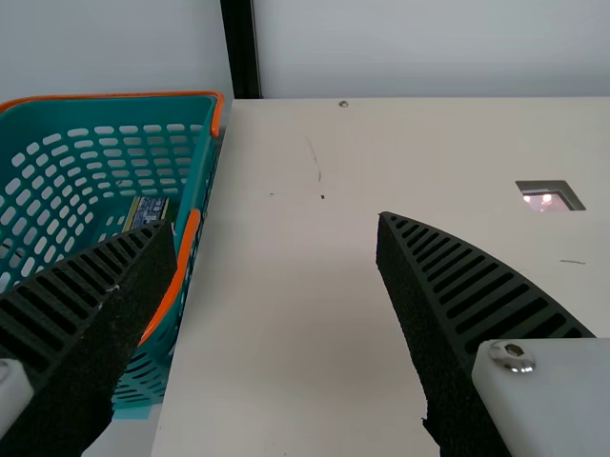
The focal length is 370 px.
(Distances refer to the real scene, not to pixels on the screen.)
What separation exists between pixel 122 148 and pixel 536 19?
2.036ft

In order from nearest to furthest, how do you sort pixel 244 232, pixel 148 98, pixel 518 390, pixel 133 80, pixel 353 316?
pixel 518 390 → pixel 353 316 → pixel 244 232 → pixel 148 98 → pixel 133 80

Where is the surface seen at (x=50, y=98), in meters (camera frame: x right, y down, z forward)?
(-0.323, -0.157, 0.465)

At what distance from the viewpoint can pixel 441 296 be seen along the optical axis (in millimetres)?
91

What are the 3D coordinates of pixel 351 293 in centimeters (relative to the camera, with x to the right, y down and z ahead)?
(4.2, 6.5, 33.9)

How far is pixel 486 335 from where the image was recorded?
0.262 feet

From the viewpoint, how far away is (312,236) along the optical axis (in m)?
0.384

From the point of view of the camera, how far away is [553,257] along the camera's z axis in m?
0.366

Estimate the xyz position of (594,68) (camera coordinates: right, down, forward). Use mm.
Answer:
(457, -245, 582)

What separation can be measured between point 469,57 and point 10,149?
0.636 m

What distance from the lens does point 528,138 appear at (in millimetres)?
498

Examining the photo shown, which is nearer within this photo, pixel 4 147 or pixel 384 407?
pixel 384 407

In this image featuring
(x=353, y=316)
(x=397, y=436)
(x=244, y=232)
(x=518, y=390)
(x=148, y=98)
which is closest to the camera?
(x=518, y=390)

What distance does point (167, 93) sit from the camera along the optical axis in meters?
0.479

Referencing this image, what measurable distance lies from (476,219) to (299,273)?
20.2cm

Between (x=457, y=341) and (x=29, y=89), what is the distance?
28.94 inches

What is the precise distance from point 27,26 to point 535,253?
2.342ft

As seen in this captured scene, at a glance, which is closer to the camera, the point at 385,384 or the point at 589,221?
the point at 385,384

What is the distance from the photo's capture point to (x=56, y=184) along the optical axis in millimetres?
476

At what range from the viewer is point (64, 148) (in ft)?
1.598

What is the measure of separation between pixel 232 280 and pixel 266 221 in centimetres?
8.0

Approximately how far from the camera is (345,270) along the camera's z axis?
356mm

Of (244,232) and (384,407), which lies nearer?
(384,407)
